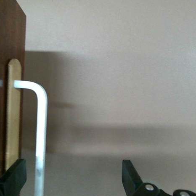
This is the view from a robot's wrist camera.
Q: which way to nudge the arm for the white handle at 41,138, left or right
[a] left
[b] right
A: [a]
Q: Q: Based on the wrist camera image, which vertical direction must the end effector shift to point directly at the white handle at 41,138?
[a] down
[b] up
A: [b]
